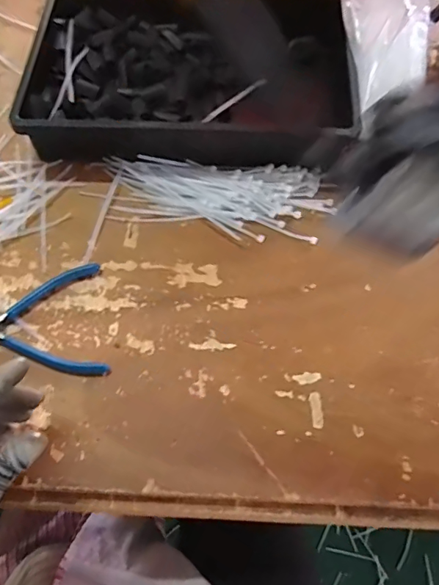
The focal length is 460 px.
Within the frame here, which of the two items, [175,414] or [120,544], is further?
[120,544]

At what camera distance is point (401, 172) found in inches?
7.89

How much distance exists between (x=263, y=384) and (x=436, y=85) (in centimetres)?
49.4

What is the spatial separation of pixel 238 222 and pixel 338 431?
238 millimetres

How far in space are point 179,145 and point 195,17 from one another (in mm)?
197

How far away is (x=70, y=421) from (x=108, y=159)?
30.7 cm

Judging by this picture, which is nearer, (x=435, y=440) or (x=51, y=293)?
(x=435, y=440)

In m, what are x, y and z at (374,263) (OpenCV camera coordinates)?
(0.154, -0.026, 0.490)

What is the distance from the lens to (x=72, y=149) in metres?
0.53

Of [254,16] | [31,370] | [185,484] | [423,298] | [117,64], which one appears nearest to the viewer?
[185,484]

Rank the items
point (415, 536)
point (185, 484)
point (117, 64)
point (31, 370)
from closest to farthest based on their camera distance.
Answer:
1. point (185, 484)
2. point (31, 370)
3. point (117, 64)
4. point (415, 536)

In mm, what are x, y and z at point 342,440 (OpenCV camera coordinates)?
(106, 131, 401)

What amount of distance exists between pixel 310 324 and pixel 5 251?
327 millimetres

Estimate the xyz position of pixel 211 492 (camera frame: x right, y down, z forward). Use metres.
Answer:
(-0.007, 0.170, 0.374)

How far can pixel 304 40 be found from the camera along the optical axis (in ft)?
2.13

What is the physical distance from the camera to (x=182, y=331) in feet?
1.46

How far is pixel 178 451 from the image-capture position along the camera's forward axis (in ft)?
1.28

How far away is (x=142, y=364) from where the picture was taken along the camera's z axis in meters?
0.42

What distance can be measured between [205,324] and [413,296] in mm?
202

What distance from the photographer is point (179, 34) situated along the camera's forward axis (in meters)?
0.61

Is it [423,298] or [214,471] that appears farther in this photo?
[423,298]

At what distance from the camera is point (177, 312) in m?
0.46

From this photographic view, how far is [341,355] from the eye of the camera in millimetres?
442
